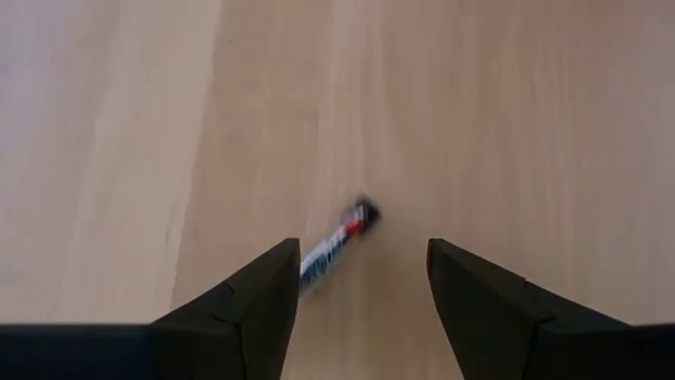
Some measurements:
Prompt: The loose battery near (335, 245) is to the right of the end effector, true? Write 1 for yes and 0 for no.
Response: 0

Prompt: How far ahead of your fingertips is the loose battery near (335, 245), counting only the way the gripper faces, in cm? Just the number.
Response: 1.9

